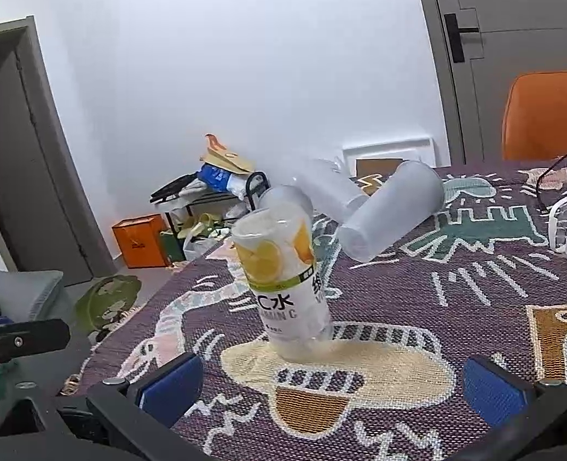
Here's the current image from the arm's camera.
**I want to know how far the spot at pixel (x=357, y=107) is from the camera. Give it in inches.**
~75.5 inches.

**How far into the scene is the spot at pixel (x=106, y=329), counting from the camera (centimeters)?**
~207.4 centimeters.

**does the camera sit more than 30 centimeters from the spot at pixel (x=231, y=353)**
Yes.

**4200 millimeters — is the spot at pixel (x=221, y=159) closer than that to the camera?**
Yes.

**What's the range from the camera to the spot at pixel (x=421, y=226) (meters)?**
~0.529 meters.

